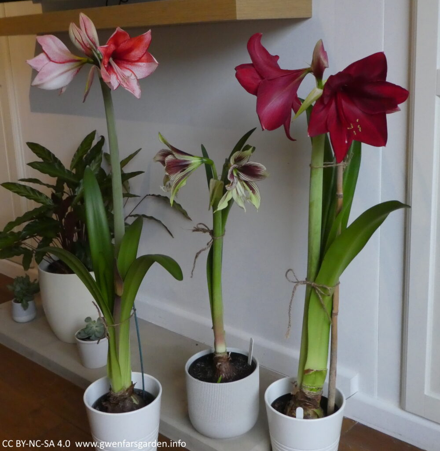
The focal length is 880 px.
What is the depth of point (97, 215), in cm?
167.6
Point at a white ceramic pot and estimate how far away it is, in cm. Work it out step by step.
Location: (223, 401)
Opposite edges: (188, 399), (259, 405)
Span in the image = sqrt((259 - 188)^2 + (405 - 399)^2) = 71 px
Actual span: about 14.0 cm
Distance = focal length * actual span / span in the image = 880 * 14.0 / 71 = 173.5 cm
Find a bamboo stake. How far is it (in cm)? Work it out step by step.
Location: (336, 303)
Opposite edges: (330, 413), (341, 164)
Span in the image = sqrt((341 - 330)^2 + (413 - 164)^2) = 249 px
Actual span: about 46.0 cm
Distance = focal length * actual span / span in the image = 880 * 46.0 / 249 = 162.6 cm
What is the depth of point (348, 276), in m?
1.783
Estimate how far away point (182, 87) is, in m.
2.003
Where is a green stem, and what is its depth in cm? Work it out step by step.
Location: (312, 237)
Opposite edges: (299, 385), (319, 136)
Span in the image = sqrt((319 - 299)^2 + (385 - 136)^2) = 250 px
Actual span: about 45.0 cm
Distance = focal length * actual span / span in the image = 880 * 45.0 / 250 = 158.4 cm
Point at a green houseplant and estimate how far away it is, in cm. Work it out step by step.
Location: (126, 241)
Opposite edges: (81, 13), (132, 439)
Span in the image = sqrt((132 - 81)^2 + (439 - 13)^2) = 429 px
Actual span: about 79.9 cm
Distance = focal length * actual span / span in the image = 880 * 79.9 / 429 = 163.9 cm
